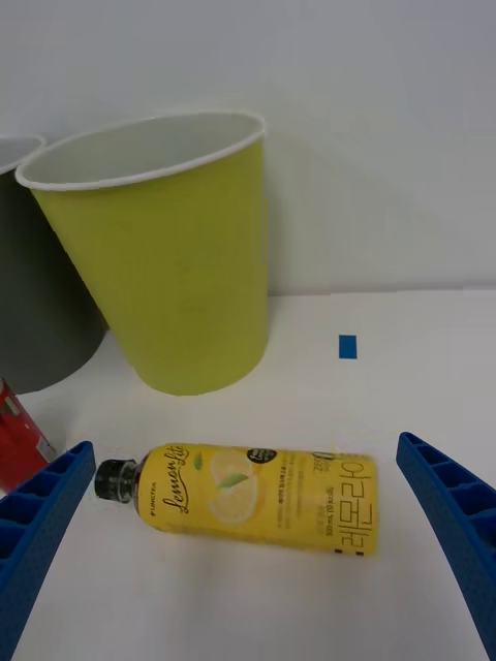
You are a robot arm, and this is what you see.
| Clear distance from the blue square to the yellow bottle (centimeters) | 16 cm |
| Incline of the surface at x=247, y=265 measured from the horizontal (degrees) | 84 degrees |
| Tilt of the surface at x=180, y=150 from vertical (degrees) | 8 degrees |
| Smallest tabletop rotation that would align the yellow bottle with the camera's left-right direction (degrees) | 9 degrees |
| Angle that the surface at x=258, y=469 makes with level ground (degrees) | 1 degree |
